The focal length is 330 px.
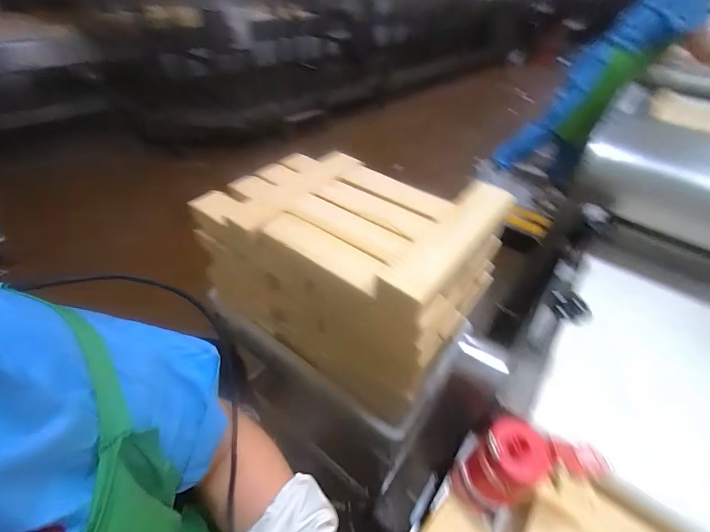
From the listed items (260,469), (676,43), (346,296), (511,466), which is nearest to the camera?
(260,469)

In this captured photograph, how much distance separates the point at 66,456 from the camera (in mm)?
173

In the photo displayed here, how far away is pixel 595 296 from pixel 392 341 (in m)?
0.516

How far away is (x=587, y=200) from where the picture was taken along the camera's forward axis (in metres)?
0.788

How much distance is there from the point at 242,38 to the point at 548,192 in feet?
7.641

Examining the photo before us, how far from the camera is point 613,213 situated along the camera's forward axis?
2.541ft

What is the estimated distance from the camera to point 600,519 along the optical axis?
47.1 cm

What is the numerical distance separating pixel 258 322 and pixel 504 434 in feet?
2.103

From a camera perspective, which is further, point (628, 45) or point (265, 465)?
point (628, 45)

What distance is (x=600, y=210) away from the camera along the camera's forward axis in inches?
30.76

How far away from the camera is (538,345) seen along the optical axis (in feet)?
2.023

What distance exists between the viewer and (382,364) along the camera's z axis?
2.061 feet

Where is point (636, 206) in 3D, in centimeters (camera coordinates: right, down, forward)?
(62.3, -13.2, 73.8)

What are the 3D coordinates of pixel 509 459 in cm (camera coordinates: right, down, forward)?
(18.3, 22.9, 39.3)

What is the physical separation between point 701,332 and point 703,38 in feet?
5.895

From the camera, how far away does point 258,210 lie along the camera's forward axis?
2.260ft

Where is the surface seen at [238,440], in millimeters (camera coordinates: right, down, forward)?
(-125, 187, 356)

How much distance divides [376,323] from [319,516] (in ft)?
0.941

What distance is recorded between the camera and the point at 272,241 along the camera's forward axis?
611 mm

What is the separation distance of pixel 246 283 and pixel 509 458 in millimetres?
617

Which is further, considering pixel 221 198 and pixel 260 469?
pixel 221 198

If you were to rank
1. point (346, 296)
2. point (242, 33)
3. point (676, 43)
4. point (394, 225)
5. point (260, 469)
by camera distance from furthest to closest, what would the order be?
point (242, 33), point (676, 43), point (394, 225), point (346, 296), point (260, 469)
